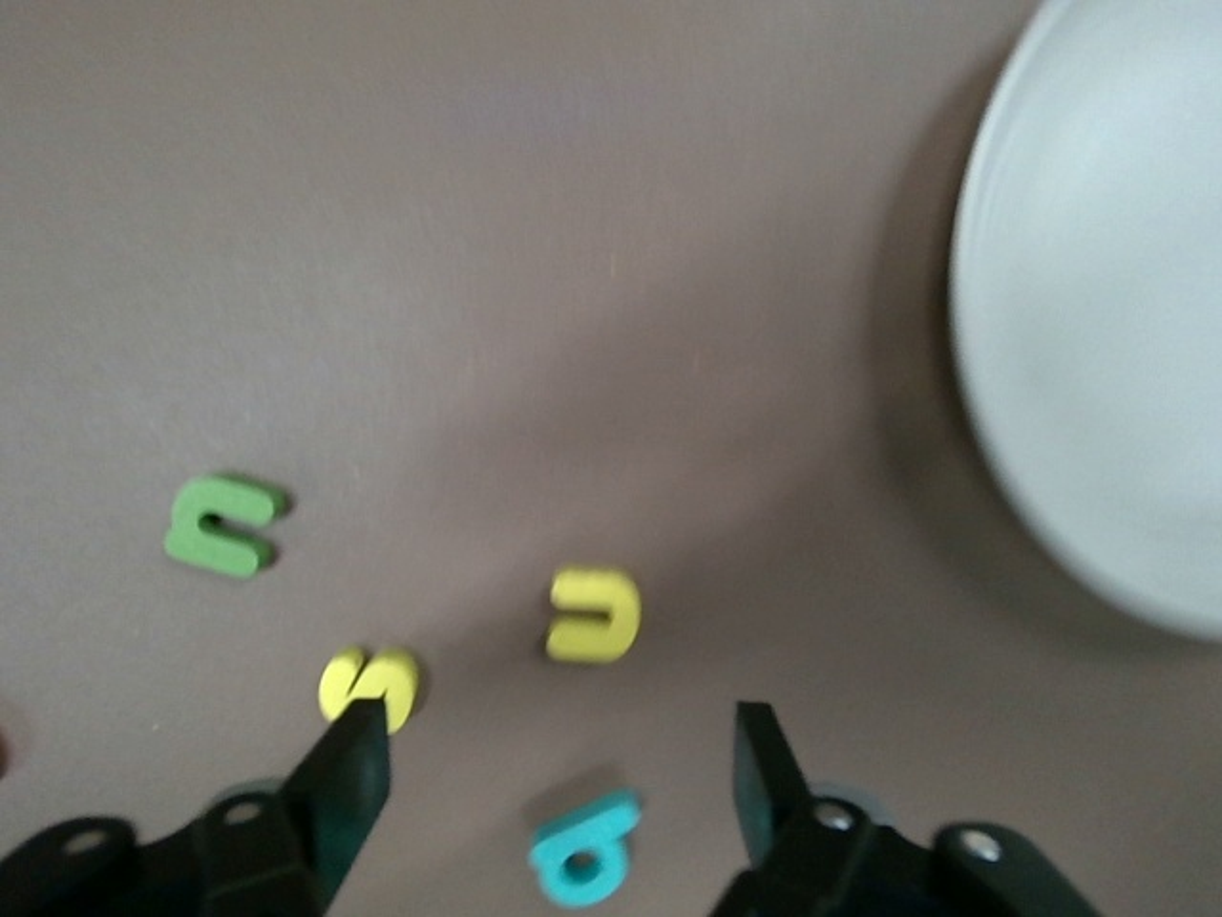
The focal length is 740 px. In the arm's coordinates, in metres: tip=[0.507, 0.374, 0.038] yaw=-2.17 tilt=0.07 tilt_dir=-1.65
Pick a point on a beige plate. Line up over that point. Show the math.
Beige plate: pixel (1108, 344)
Where the gripper would land: (565, 660)
Offset right in the picture ≈ 0.155 m
Offset up in the picture ≈ 0.088 m
Picture right, in the arm's axes = (cos(yaw), sin(yaw)) = (cos(-2.17), sin(-2.17)) = (-0.564, -0.826)
Picture up, in the arm's axes = (-sin(yaw), cos(yaw)) = (0.826, -0.564)
Move = offset right · picture right + offset up · picture up = 0.155 · (-0.564, -0.826) + 0.088 · (0.826, -0.564) = (-0.015, -0.178) m
New position = tip + move = (0.507, 0.374) + (-0.015, -0.178) = (0.492, 0.196) m
Distance to move = √((-0.015)² + (-0.178)²) = 0.179 m
Lined up already (within 0.02 m)? 0.179 ≥ 0.02, so no
